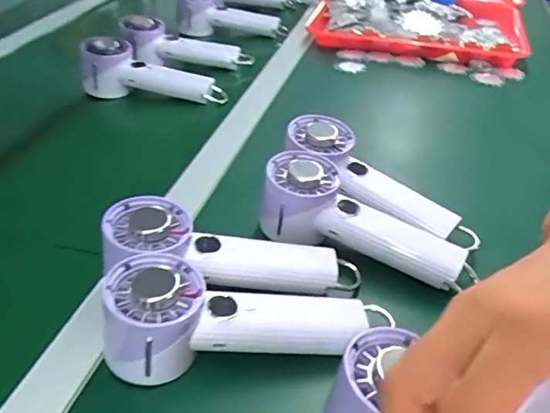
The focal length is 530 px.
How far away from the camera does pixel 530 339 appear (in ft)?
0.63

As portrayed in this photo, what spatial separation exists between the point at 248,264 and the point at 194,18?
59.7 cm

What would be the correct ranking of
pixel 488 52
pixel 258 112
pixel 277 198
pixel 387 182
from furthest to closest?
pixel 488 52
pixel 258 112
pixel 387 182
pixel 277 198

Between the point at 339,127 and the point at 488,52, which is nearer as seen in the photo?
the point at 339,127

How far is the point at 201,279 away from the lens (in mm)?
356

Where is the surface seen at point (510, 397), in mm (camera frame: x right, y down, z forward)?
(83, 68, 186)

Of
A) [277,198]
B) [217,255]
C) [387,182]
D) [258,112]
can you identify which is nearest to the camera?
[217,255]

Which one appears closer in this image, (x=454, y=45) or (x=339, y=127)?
(x=339, y=127)

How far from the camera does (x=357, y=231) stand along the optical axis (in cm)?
43.7

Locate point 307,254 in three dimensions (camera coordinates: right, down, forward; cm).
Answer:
(2.6, 3.8, 42.0)

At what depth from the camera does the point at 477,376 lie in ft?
0.63

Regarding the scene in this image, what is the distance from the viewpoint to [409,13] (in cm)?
84.7

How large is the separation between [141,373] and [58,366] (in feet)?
0.24

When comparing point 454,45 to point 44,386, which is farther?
point 454,45

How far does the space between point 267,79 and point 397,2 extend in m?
0.28

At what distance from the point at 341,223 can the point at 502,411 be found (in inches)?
10.17

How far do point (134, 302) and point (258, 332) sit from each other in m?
0.09

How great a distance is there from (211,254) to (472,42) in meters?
0.58

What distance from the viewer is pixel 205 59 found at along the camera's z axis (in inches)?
30.36

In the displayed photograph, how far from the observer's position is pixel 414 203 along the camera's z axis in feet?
1.52

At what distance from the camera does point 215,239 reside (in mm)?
403

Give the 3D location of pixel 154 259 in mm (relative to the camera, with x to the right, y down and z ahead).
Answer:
(-82, 36, 359)

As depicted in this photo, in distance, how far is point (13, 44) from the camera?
0.81 metres
